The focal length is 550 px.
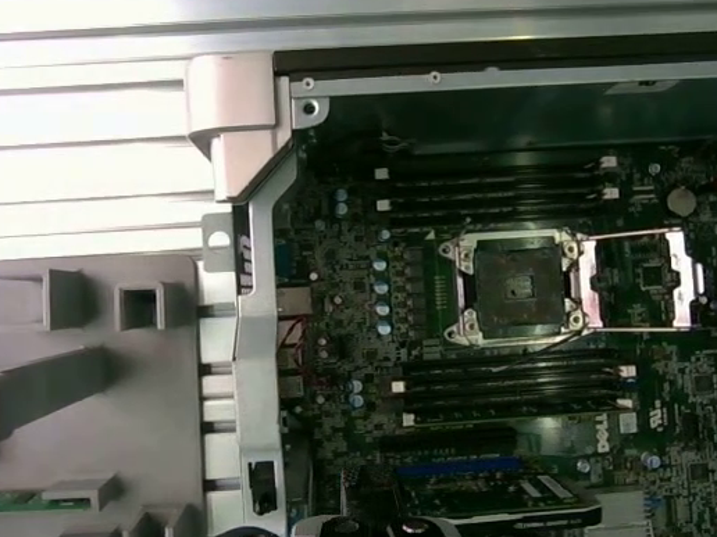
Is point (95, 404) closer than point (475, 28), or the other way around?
point (95, 404)

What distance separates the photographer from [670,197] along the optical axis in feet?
1.225

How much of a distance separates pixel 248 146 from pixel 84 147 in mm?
222

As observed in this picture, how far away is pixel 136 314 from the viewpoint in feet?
1.142

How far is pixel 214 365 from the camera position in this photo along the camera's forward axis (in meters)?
0.374

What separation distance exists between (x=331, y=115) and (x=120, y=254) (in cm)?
21.5

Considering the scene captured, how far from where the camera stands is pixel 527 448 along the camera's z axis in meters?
0.366

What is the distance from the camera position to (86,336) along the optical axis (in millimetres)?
364

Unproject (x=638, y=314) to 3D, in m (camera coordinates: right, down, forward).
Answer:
(0.187, 0.031, 0.374)

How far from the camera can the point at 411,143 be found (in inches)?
13.21

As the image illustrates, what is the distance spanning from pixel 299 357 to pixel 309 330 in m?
0.021

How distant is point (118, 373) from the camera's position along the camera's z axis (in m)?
0.365

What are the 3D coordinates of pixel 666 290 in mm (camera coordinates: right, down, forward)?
(207, 15, 377)

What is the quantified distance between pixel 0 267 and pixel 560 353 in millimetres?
381

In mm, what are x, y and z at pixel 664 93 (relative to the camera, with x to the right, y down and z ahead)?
(137, -78, 250)

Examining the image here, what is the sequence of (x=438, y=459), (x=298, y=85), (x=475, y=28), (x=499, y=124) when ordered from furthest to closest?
(x=475, y=28) → (x=438, y=459) → (x=499, y=124) → (x=298, y=85)

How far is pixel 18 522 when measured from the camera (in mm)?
355

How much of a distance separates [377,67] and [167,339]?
0.790 feet

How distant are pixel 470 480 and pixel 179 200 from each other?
263 mm

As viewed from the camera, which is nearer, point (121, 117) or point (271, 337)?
point (271, 337)

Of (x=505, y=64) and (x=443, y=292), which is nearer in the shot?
(x=505, y=64)

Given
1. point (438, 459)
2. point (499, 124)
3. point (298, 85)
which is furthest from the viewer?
point (438, 459)

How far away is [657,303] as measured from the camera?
14.81 inches
